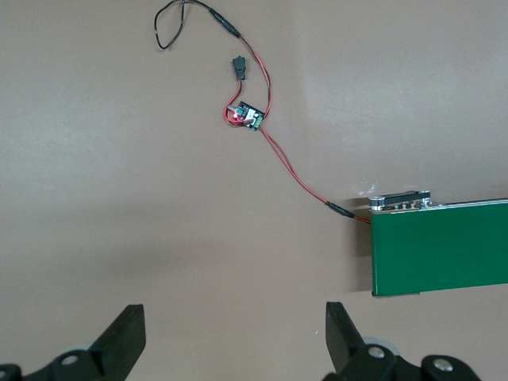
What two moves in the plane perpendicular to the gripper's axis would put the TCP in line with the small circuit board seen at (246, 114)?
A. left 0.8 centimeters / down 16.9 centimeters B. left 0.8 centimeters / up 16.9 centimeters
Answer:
B
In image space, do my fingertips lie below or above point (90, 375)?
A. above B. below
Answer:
A
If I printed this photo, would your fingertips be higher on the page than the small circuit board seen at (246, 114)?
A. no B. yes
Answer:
A
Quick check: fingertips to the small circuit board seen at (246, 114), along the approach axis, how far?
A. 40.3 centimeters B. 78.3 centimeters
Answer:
A
